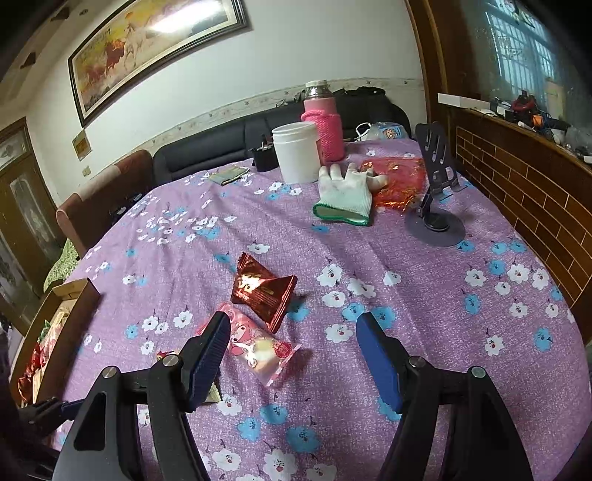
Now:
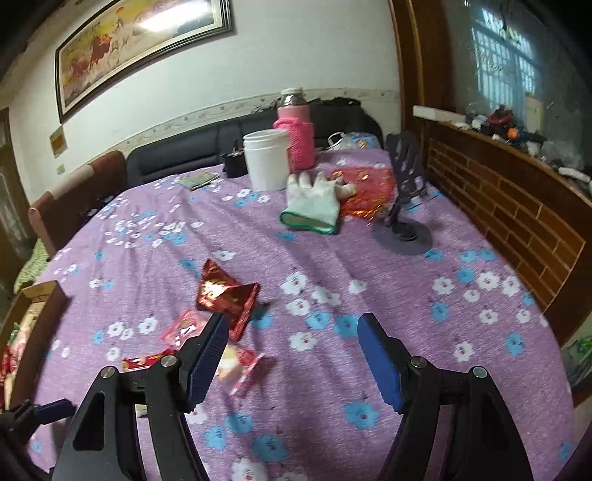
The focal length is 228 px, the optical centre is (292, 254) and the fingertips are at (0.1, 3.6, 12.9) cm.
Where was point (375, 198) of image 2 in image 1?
[406, 189]
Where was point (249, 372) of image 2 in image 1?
[285, 364]
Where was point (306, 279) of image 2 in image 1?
[341, 272]
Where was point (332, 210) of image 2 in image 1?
[365, 201]
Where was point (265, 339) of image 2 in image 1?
[301, 331]
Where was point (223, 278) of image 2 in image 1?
[259, 271]
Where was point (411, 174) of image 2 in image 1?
[442, 164]
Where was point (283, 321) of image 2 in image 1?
[319, 313]
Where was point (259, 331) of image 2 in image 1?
[295, 323]
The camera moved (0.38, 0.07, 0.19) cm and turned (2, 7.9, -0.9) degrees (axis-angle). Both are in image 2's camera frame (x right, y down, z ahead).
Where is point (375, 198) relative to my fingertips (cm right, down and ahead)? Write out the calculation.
In image 1: (406, 189)
Lens distortion: too large to triangulate
Depth ~ 30.1 cm
Right of the camera ~ 11.7 cm
Down from the camera ~ -8.0 cm
From the fingertips = (right, down, depth) - fingertips = (11.7, -8.0, 30.1) - (0.1, 3.6, 12.9) = (11.6, -11.6, 17.2) cm
If I closed now, would that point be between the fingertips? no
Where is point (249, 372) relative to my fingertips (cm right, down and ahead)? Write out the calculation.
In image 1: (285, 364)
Lens distortion: too large to triangulate
Depth ~ 14.0 cm
Right of the camera ~ -3.0 cm
Down from the camera ~ 8.1 cm
From the fingertips = (right, down, depth) - fingertips = (-3.0, 8.1, 14.0) - (0.1, 3.6, 12.9) = (-3.1, 4.5, 1.1) cm
If I closed now, would that point be between the fingertips? no
